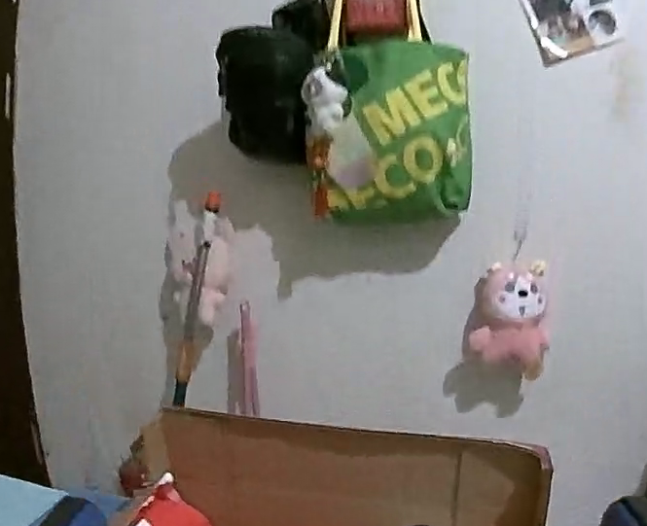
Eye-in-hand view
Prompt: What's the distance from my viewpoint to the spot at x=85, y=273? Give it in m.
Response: 1.59 metres

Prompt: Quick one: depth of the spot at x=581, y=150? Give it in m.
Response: 1.21 metres

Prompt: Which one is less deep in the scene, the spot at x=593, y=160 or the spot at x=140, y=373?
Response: the spot at x=593, y=160

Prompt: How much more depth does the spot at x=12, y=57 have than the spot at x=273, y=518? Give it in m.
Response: 1.02 metres

